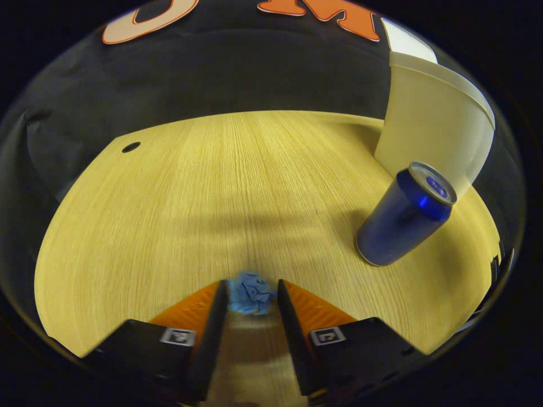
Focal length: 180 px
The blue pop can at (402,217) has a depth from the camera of 11.6 centimeters.
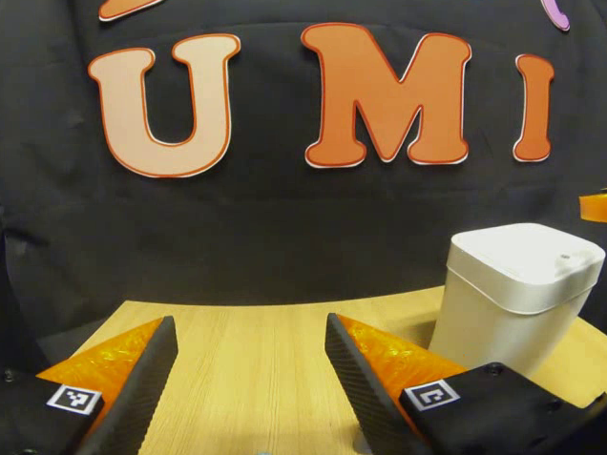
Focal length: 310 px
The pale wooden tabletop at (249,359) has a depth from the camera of 50.0 centimeters.
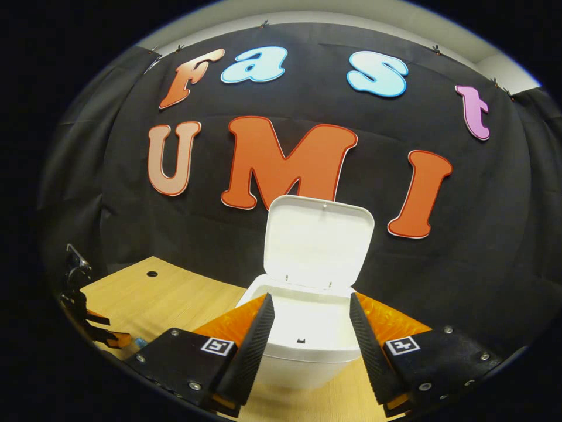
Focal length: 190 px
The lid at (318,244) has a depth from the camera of 32.1 centimeters.
